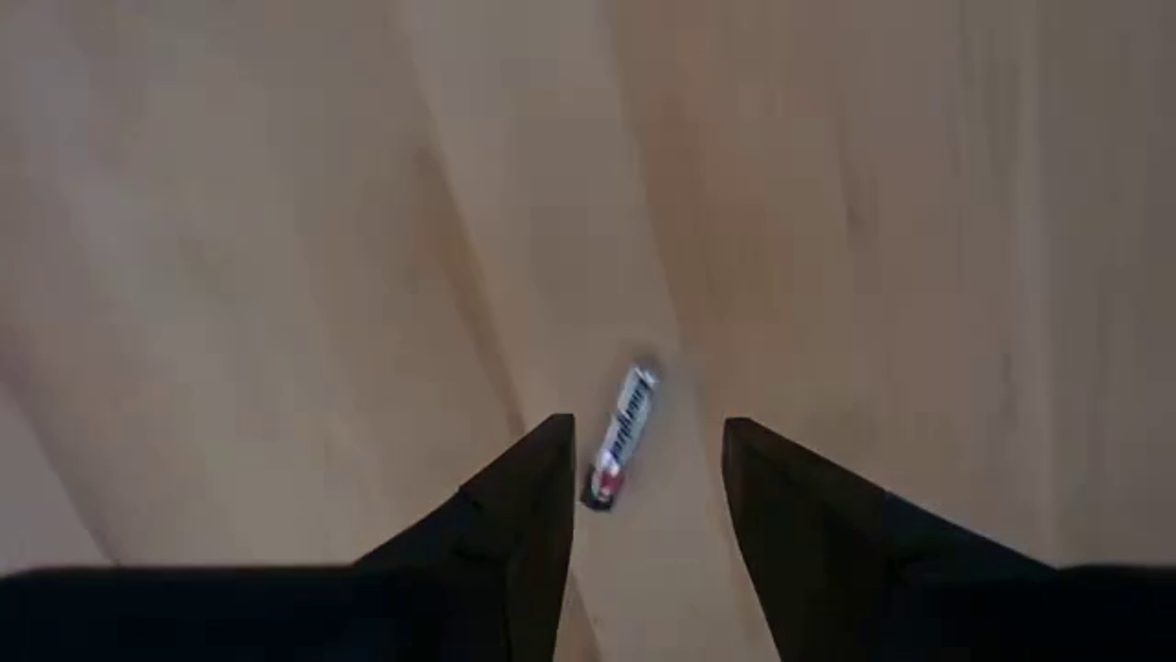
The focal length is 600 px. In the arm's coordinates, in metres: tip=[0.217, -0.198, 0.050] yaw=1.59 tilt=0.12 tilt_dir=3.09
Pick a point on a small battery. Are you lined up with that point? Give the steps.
Small battery: pixel (634, 403)
Spot straight below the gripper: (627, 356)
Gap right in the picture ≈ 0.002 m
Gap up in the picture ≈ -0.015 m
Picture right, in the arm's axes = (cos(yaw), sin(yaw)) = (cos(1.59), sin(1.59)) = (-0.019, 1.000)
Picture up, in the arm's axes = (-sin(yaw), cos(yaw)) = (-1.000, -0.019)
Move = gap right × picture right + gap up × picture up = 0.002 × (-0.019, 1.000) + (-0.015) × (-1.000, -0.019) = (0.015, 0.002) m
Goal = tip + move = (0.217, -0.198) + (0.015, 0.002) = (0.232, -0.196) m
Distance to move = √(0.015² + 0.002²) = 0.015 m
Lined up (within 0.02 m)? 0.015 < 0.02, so yes
